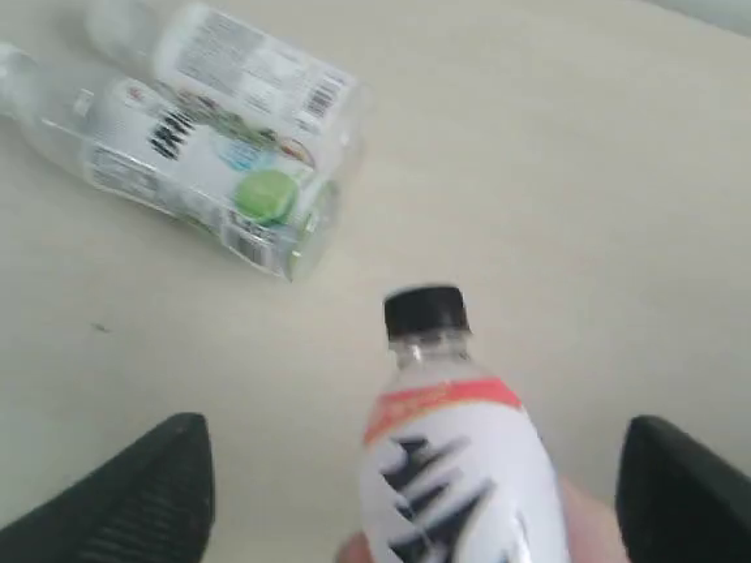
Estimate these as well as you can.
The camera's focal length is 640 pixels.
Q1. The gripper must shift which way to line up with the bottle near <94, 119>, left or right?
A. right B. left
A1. B.

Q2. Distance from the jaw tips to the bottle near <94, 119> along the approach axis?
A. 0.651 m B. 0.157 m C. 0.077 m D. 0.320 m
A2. D.

